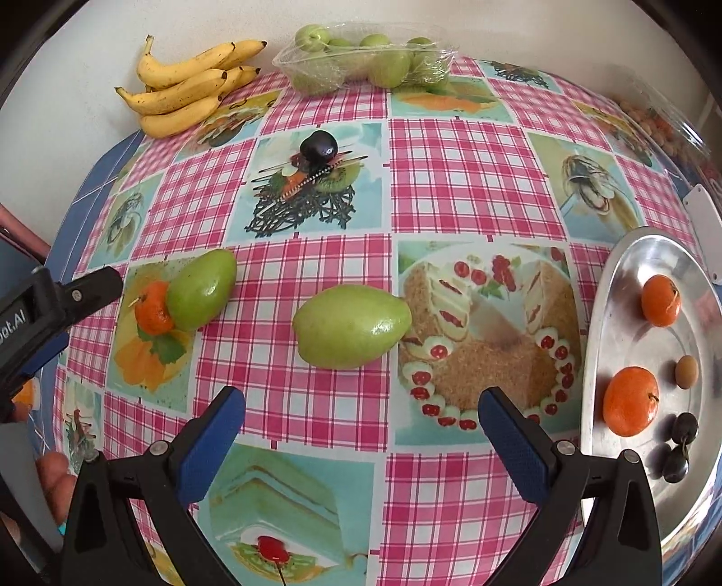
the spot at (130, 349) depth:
17.3 centimeters.
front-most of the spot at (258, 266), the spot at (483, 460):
The spot at (483, 460).
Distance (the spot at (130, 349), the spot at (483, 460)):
26.8 centimeters.
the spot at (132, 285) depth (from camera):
19.3 centimeters.
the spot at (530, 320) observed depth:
13.8 centimeters.
